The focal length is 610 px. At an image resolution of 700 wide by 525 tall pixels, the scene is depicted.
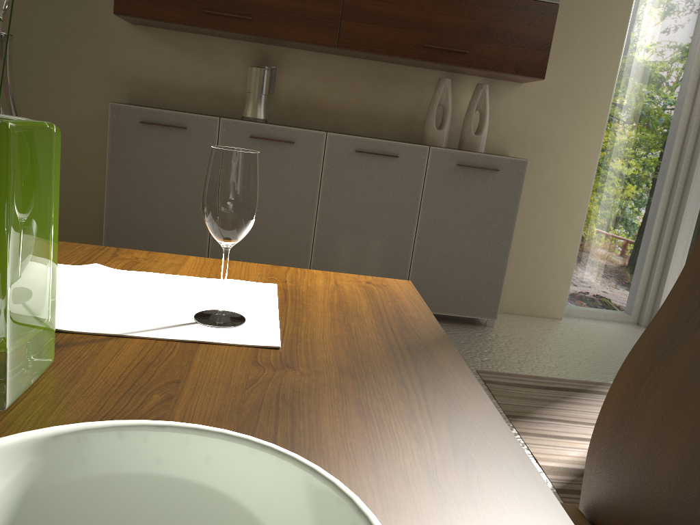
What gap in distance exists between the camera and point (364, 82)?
3.60 m

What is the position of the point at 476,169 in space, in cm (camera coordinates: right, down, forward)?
(72, -53, 343)

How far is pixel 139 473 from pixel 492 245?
336 centimetres

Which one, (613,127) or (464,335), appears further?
(613,127)

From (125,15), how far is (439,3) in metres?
1.63

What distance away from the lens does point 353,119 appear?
365 cm

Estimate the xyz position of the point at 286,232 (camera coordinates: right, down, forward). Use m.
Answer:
(-0.36, -0.17, 3.43)

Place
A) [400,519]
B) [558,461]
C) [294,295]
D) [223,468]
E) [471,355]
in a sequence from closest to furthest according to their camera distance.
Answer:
[223,468] → [400,519] → [294,295] → [558,461] → [471,355]

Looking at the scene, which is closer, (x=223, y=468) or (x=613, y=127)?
(x=223, y=468)

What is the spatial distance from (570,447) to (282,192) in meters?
1.95

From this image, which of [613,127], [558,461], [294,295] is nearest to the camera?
[294,295]

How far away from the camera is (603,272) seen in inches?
163

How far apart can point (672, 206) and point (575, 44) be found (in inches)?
49.6

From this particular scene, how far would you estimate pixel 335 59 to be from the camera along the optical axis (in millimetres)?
3561

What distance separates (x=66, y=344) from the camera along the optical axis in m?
0.69

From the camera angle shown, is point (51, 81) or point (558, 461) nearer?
point (558, 461)

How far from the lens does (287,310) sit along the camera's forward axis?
0.92 m

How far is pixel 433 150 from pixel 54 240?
2960mm

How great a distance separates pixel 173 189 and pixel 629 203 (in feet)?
9.57

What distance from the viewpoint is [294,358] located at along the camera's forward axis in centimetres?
74

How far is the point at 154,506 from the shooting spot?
12.9 inches

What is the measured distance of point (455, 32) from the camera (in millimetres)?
3251

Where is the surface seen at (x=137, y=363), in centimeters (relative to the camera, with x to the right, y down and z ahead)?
(-23, 11, 67)
